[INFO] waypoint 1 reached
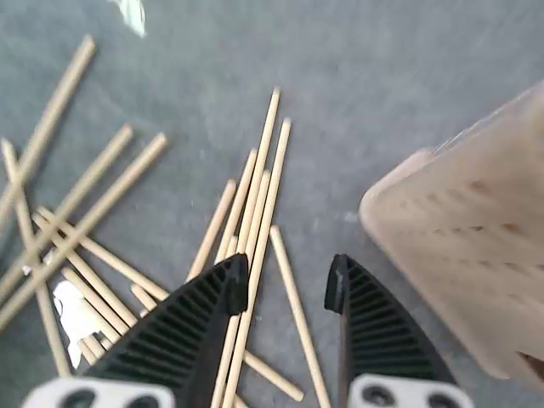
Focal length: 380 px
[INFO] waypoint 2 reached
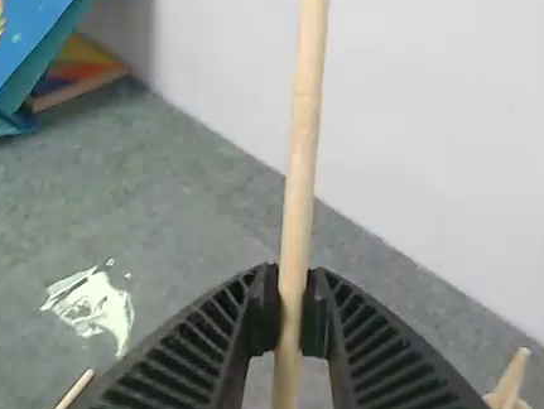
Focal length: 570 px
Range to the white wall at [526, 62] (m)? I'd estimate 0.364 m.
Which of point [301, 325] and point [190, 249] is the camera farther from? I think point [190, 249].
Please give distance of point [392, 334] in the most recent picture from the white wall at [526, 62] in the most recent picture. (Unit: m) roughly 0.322 m
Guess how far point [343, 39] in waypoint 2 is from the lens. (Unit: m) 0.448 m.
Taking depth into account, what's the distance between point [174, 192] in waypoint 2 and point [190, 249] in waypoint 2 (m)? They're about 0.067 m apart.
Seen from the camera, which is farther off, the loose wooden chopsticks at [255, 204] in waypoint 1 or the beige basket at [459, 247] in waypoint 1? The more distant is the loose wooden chopsticks.
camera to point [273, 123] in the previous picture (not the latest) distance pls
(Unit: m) Depth: 0.254 m.
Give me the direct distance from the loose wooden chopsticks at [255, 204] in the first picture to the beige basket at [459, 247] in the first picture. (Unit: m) I get 0.126 m.
